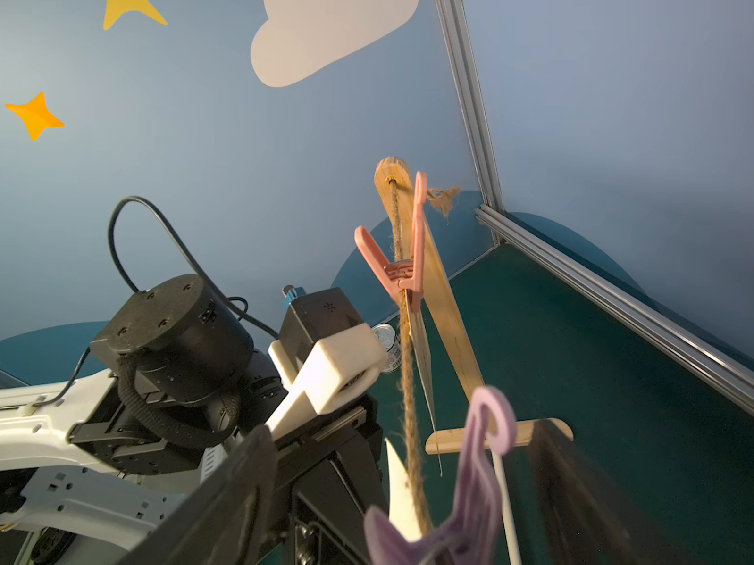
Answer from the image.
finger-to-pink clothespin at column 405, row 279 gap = 0.080 m
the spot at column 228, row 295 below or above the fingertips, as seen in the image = above
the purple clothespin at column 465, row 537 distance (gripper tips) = 0.030 m
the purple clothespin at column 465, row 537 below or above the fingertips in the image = below
